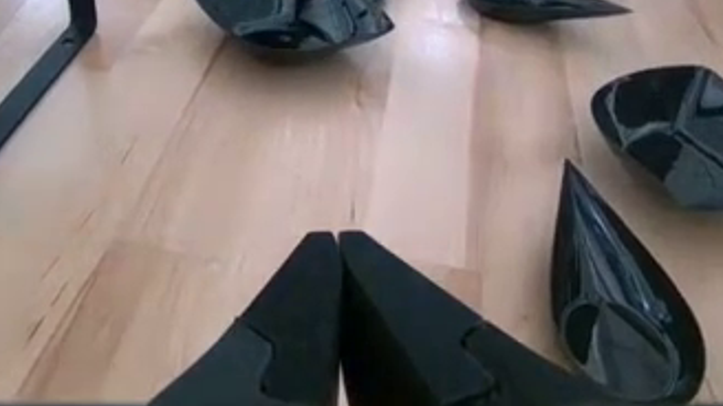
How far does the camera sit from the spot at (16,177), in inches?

11.2

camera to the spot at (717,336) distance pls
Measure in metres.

0.277

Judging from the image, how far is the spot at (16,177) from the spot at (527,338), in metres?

0.212

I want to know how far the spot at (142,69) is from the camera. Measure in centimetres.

35.1

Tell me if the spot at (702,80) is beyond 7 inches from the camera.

yep

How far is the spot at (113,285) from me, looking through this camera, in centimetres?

25.4

